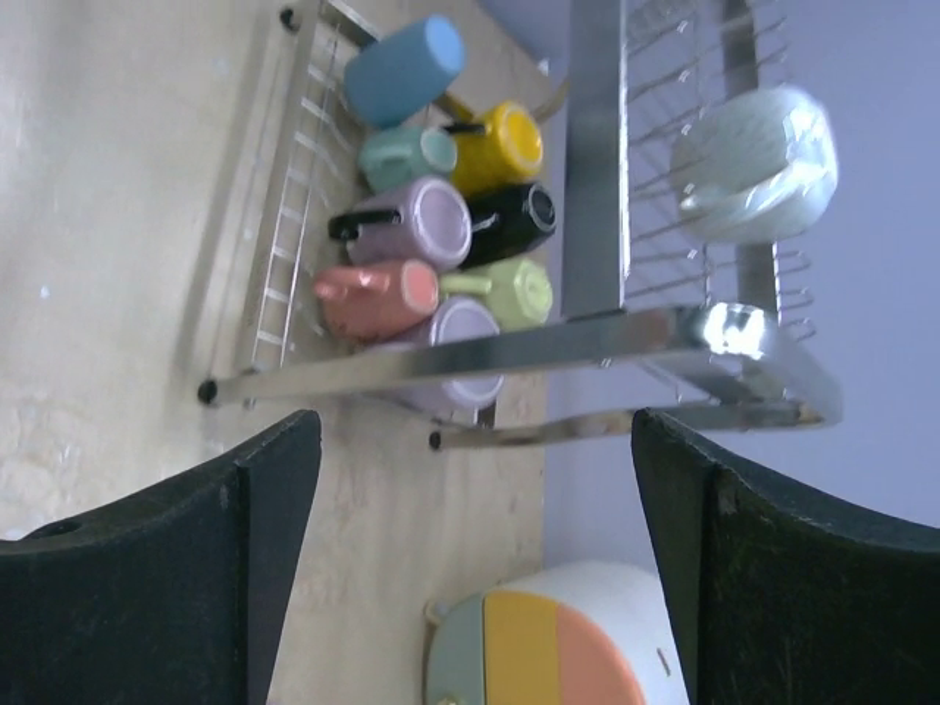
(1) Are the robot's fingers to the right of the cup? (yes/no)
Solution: yes
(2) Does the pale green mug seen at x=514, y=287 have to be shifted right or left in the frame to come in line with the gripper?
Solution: left
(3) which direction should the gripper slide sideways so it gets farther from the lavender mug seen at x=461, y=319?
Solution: right
